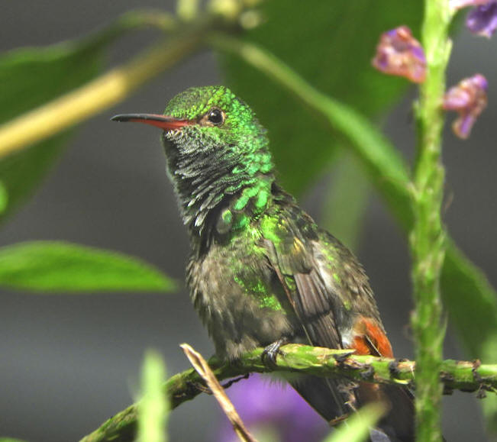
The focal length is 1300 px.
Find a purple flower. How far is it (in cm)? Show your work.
Pixel: (466, 103)
Edges: (457, 136), (476, 74)
Apparent span = sqrt((476 - 457)^2 + (136 - 74)^2) = 65 px
True span ≈ 1.4 cm
Distance from the camera = focal length * true span / apparent span = 1300 * 1.4 / 65 = 28.0 cm
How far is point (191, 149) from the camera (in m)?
0.398
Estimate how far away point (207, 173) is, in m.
0.410
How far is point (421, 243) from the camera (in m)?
0.267
